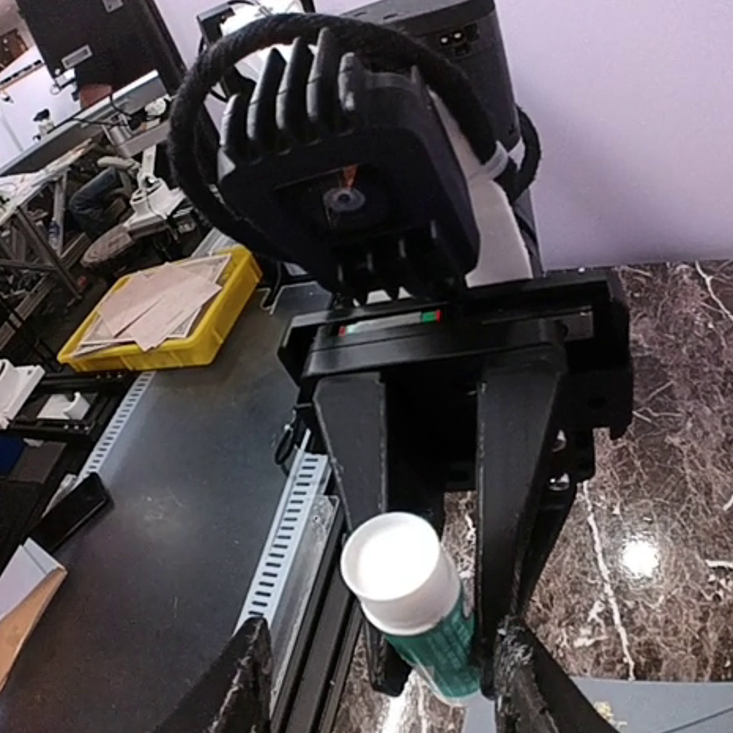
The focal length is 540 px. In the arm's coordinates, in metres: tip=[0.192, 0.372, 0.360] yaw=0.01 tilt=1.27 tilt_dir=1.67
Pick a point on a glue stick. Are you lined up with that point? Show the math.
Glue stick: pixel (398, 566)
Going straight down, the gripper lands at: (382, 641)
Offset right in the picture ~ 0.007 m
Offset up in the picture ~ 0.009 m
Picture right, in the arm's axes = (cos(yaw), sin(yaw)) = (cos(0.01), sin(0.01)) = (1.000, 0.010)
Picture up, in the arm's axes = (-sin(yaw), cos(yaw)) = (-0.010, 1.000)
Move = offset right * picture right + offset up * picture up = 0.007 * (1.000, 0.010) + 0.009 * (-0.010, 1.000) = (0.007, 0.009) m
Goal = tip + move = (0.192, 0.372) + (0.007, 0.009) = (0.199, 0.381) m
Length of the move = sqrt(0.007**2 + 0.009**2) = 0.011 m
Lined up (within 0.02 m)? 0.011 < 0.02, so yes
